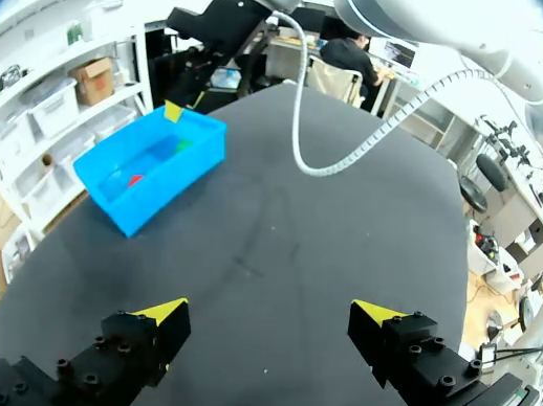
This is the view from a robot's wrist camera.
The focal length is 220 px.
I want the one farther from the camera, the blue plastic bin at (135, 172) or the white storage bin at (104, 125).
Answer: the white storage bin
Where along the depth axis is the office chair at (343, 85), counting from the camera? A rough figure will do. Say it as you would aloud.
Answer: one hundred forty-two centimetres
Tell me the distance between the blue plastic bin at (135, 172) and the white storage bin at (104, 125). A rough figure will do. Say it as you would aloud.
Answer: one hundred twenty-five centimetres
